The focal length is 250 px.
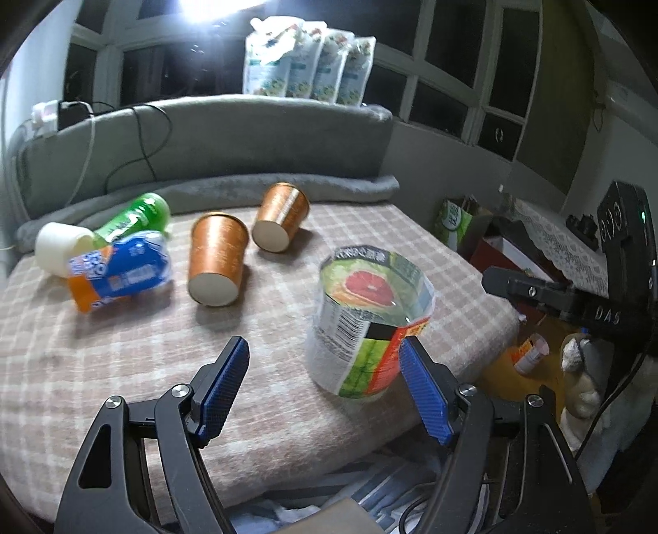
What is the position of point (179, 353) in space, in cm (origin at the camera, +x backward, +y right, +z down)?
(-19.2, -13.0, 7.2)

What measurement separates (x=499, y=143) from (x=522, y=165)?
3.177ft

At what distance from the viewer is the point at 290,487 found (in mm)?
143

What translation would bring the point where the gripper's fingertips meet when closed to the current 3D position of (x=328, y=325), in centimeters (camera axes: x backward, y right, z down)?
(-2.2, 0.3, -0.3)

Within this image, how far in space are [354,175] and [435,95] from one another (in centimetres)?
135.9

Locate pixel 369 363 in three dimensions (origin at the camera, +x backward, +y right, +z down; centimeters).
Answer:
(-15.3, 2.8, 5.8)

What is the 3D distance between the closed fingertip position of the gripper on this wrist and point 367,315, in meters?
0.027

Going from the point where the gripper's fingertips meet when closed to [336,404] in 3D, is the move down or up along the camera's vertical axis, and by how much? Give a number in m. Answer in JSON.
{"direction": "down", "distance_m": 0.071}

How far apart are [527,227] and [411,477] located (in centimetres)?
110.3

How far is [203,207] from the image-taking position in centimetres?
39.3

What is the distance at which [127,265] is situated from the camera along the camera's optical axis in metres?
0.198

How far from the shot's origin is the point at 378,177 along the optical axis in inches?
21.54

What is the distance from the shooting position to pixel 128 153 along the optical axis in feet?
0.986

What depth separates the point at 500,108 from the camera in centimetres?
125.3

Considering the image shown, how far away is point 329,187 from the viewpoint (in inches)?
18.40

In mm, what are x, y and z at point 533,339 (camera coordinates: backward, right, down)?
(-491, 564, 178)

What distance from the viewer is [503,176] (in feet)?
2.561

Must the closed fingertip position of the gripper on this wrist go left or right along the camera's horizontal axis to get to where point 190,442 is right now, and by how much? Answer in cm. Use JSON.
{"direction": "left", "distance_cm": 3.7}

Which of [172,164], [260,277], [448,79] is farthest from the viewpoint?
[448,79]

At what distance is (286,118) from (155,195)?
267 mm

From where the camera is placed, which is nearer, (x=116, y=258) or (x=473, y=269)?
(x=116, y=258)

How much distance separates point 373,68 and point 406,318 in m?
1.485

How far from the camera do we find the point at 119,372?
157mm

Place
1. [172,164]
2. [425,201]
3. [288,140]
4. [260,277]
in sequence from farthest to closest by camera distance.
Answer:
1. [425,201]
2. [288,140]
3. [172,164]
4. [260,277]

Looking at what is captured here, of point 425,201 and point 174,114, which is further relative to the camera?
point 425,201

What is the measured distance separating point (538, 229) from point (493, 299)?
81.9cm
